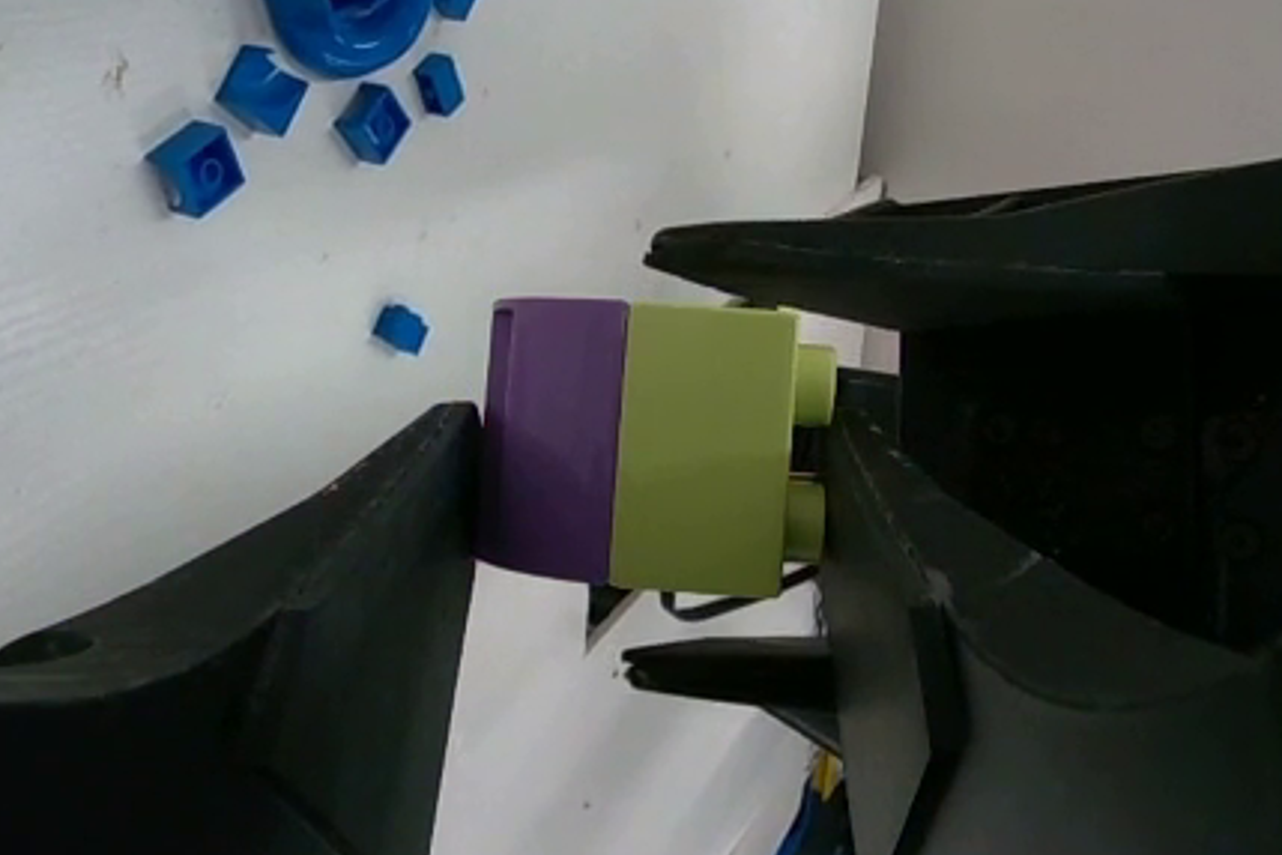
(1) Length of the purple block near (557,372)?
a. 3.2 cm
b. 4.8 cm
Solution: a
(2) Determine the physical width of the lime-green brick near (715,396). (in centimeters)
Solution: 1.9 cm
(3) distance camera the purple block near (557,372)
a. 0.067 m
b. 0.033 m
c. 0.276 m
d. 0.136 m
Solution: d
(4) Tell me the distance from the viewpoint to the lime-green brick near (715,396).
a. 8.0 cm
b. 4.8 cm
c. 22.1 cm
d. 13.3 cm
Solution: d
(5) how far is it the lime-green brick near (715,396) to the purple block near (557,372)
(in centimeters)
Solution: 1.9 cm
